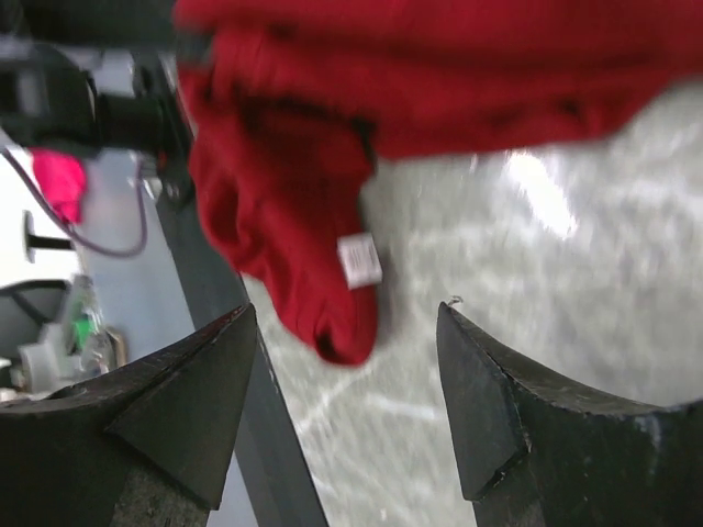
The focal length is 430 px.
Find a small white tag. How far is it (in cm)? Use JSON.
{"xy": [357, 249], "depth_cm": 26.3}
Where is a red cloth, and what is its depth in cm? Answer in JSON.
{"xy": [450, 76], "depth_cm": 16.3}
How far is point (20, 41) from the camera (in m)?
0.188
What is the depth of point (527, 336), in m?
0.214
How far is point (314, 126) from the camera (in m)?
0.249
